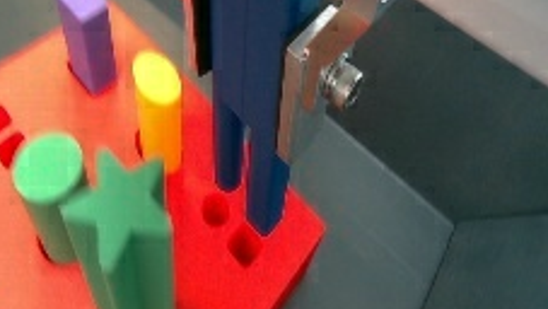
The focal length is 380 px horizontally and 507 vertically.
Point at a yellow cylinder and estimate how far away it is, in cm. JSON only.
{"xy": [155, 80], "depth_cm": 21.5}
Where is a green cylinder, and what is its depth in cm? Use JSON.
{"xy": [49, 170], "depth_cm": 18.1}
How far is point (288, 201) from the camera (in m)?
0.249
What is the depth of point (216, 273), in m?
0.221
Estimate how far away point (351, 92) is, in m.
0.112
